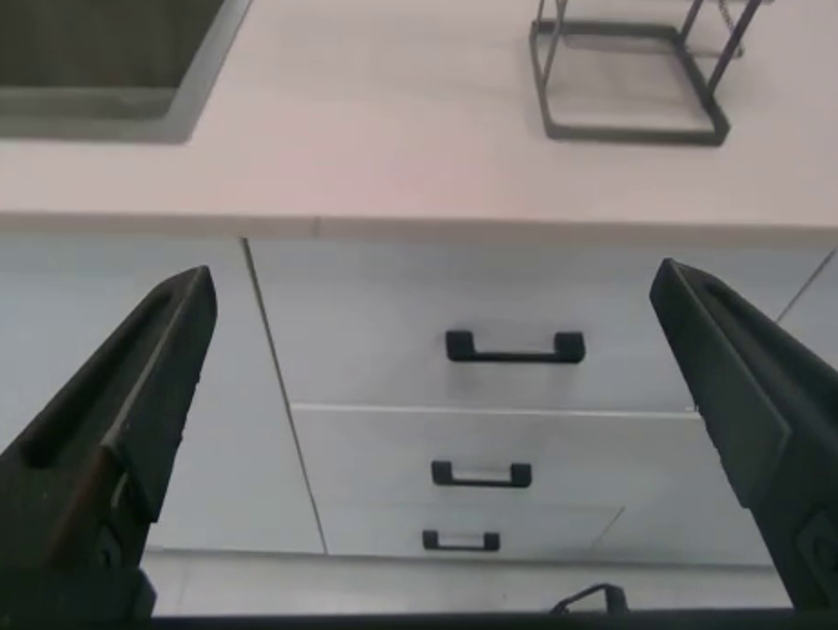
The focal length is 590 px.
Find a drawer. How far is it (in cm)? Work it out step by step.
Position in the image: (414, 531)
Opposite edges: (323, 529), (600, 535)
Size in pixels = sqrt((600 - 323)**2 + (535 - 529)**2) = 277 px
Real size ~ 37.8 cm
Distance = focal length * real size / size in pixels = 590 * 37.8 / 277 = 80.5 cm
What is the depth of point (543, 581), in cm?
97.0
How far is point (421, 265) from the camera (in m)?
0.391
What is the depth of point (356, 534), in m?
0.830
